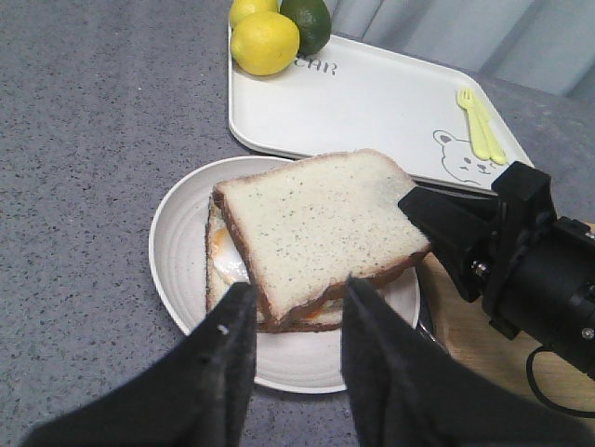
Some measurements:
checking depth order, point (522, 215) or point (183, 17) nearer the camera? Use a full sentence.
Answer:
Comparing point (522, 215) with point (183, 17), the nearer to the camera is point (522, 215).
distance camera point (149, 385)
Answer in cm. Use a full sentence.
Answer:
Judging by eye, point (149, 385) is 7.1 cm from the camera.
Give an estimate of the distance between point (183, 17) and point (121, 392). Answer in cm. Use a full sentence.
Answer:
Going straight from point (183, 17) to point (121, 392) covers 55.0 cm.
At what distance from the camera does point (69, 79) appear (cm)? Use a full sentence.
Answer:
Point (69, 79) has a depth from the camera of 40.8 cm.
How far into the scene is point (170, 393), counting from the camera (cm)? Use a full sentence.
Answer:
The z-distance from the camera to point (170, 393) is 6.9 cm.
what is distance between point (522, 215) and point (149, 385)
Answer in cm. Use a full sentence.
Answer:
The 3D distance between point (522, 215) and point (149, 385) comes to 20.1 cm.
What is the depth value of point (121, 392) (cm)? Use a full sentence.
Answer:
The camera is separated from point (121, 392) by 6.9 cm.
